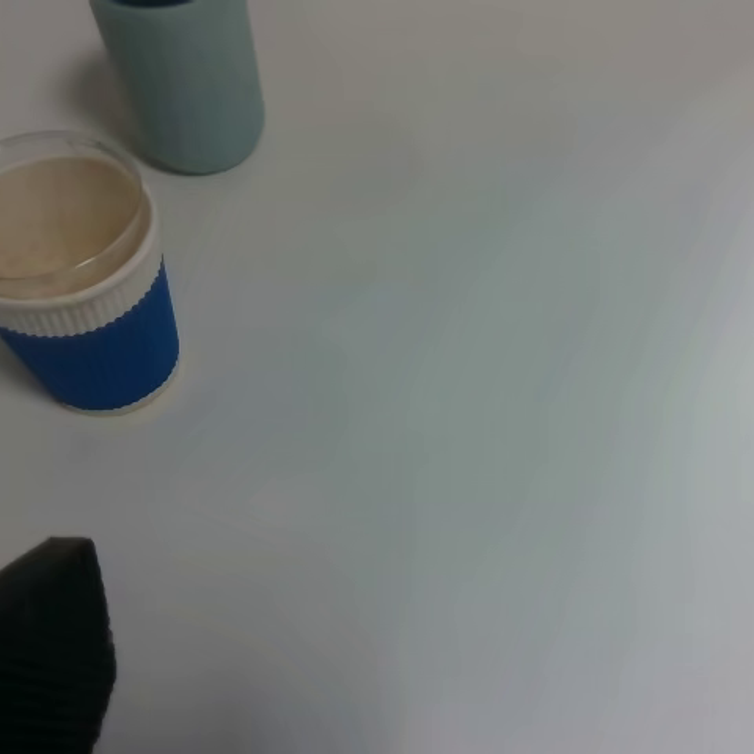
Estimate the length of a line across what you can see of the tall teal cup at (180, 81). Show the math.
Actual size ≈ 5.9 cm
Edges: (126, 91), (258, 69)
Size in the image = √((258 - 126)² + (91 - 69)²) = 134 px
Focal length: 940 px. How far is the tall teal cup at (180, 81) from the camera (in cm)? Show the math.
Distance = focal length · actual size / size in the image = 940 · 5.9 / 134 = 41.4 cm
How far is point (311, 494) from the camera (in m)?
0.37
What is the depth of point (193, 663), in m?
0.33
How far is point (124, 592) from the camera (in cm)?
34.3
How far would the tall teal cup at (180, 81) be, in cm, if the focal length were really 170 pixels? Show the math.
Distance = focal length · actual size / size in the image = 170 · 5.9 / 134 = 7.5 cm
